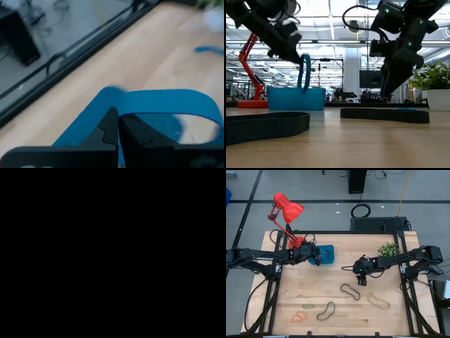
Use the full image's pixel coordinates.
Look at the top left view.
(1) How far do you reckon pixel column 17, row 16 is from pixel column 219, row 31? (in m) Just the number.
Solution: 1.589
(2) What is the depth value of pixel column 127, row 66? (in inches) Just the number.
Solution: 14.2
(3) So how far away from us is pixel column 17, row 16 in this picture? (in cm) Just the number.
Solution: 136.6
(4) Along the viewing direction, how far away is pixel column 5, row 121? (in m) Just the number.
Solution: 0.274
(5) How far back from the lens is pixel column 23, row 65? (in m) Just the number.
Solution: 1.699
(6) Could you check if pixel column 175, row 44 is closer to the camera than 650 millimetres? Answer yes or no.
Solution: yes
